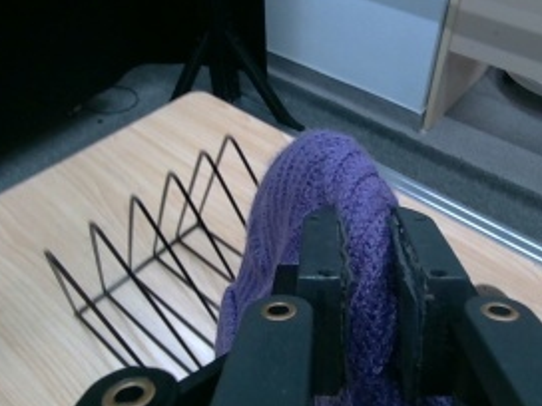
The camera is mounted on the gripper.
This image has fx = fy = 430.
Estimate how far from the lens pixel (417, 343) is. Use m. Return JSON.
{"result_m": 0.077}
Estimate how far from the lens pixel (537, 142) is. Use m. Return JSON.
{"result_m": 1.458}
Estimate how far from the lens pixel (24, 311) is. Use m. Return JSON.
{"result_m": 0.462}
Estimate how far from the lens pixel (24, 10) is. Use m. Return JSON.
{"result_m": 1.443}
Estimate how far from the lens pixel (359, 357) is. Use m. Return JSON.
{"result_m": 0.088}
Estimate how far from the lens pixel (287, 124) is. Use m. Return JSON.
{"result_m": 1.594}
